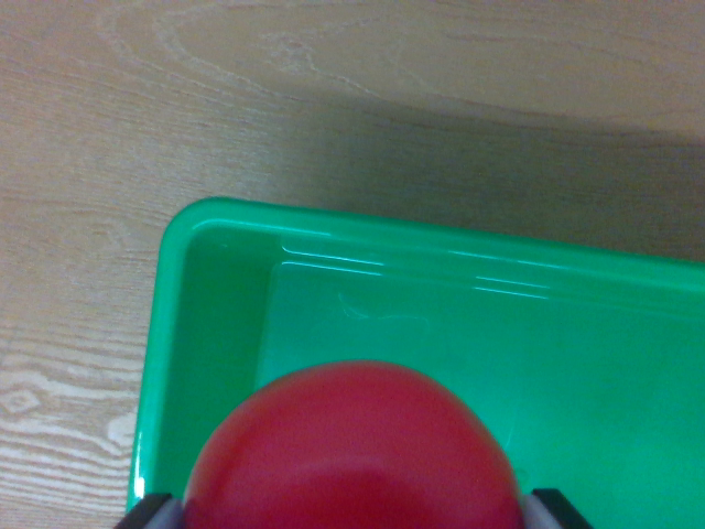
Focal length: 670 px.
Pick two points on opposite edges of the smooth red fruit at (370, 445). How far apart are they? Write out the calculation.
True size ≈ 6.2 cm
Endpoints: (206, 445), (498, 445)
Size in pixels = 498 − 206 = 292 px
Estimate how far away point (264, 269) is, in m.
0.407
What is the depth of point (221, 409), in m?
0.373
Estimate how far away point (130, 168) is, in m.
0.421
